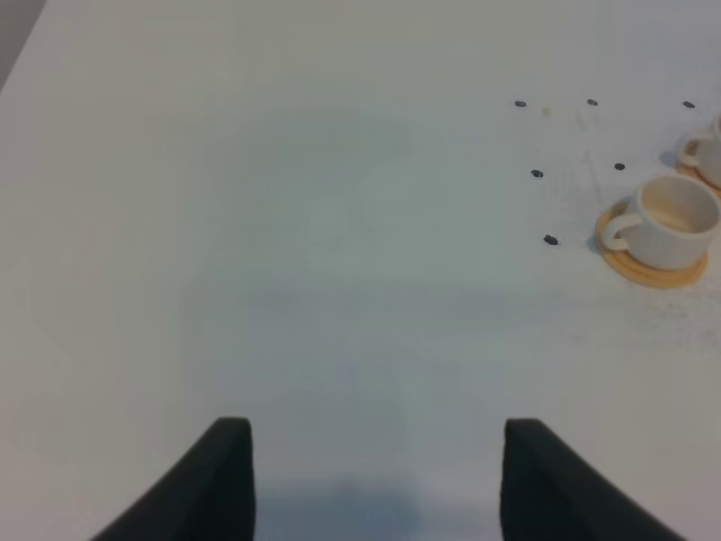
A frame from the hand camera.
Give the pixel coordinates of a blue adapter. I don't see the blue adapter anywhere in the frame.
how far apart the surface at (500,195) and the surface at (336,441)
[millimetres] approximately 201 mm
